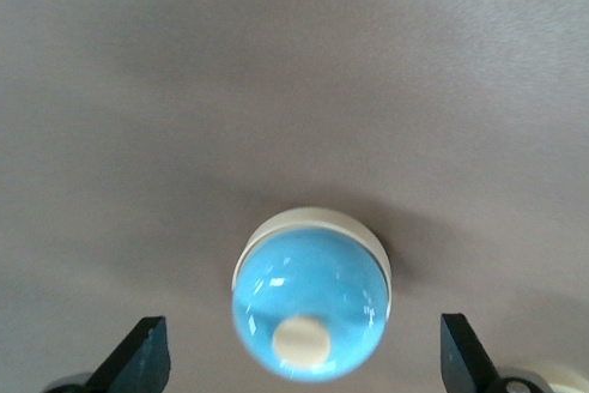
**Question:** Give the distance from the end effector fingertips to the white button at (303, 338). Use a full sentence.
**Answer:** From the fingertips, the distance to the white button at (303, 338) comes to 1.4 centimeters.

